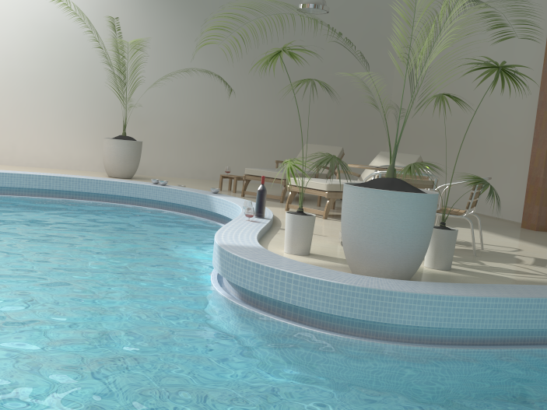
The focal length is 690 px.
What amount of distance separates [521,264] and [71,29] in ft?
28.7

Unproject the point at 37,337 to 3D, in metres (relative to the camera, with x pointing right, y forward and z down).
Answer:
(-1.27, 3.64, 0.71)

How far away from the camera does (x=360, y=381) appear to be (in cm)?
351

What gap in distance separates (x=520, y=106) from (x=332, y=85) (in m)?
4.15

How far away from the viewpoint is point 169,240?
7.20m

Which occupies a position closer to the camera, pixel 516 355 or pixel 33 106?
pixel 516 355

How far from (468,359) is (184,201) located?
598 centimetres

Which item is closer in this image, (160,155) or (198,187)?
(198,187)

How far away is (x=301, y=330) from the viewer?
4336 mm

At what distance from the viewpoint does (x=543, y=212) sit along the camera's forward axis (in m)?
9.42

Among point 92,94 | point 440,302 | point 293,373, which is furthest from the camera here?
point 92,94

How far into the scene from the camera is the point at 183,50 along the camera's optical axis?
12.5 metres

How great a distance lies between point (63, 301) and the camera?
441 centimetres

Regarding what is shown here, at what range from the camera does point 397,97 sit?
1377 centimetres

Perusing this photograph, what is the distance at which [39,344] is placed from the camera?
353cm

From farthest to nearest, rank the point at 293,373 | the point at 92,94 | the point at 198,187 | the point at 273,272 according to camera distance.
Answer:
the point at 92,94, the point at 198,187, the point at 273,272, the point at 293,373

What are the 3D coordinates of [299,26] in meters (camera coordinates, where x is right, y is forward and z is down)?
(0.48, 13.19, -3.41)

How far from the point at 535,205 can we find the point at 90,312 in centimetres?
702

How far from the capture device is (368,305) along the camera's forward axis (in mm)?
4215

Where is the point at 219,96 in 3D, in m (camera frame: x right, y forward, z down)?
(-1.02, 12.86, -2.04)

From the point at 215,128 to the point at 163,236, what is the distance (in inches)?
226

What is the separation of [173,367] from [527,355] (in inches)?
88.0

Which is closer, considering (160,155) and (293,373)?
(293,373)
